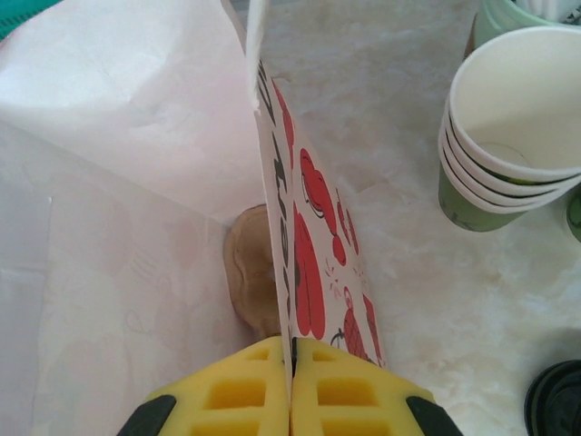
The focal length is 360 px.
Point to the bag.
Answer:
[317,245]

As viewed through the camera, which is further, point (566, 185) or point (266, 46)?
point (266, 46)

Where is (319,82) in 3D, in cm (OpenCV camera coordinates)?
(3.2, -16.0, 40.8)

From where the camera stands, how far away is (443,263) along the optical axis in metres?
0.32

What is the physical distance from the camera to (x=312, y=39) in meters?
0.43

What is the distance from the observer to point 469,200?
23.4cm

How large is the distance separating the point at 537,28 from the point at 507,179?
8.3 centimetres

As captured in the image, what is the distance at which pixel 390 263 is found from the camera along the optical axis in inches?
12.95

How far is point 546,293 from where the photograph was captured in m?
0.29

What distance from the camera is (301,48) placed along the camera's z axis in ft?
1.41

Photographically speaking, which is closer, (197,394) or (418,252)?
(197,394)

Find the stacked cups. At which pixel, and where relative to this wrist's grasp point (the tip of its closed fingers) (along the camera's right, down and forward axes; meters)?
[472, 195], offset (0.113, -0.052, 0.129)

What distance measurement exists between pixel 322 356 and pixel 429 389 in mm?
260

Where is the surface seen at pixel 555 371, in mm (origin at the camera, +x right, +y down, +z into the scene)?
(188, 106, 251)

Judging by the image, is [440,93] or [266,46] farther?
[266,46]

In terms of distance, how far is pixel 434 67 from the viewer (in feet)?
1.23

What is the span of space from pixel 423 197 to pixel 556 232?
0.11 metres

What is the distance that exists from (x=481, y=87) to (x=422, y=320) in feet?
0.63

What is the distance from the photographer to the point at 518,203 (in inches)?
8.01
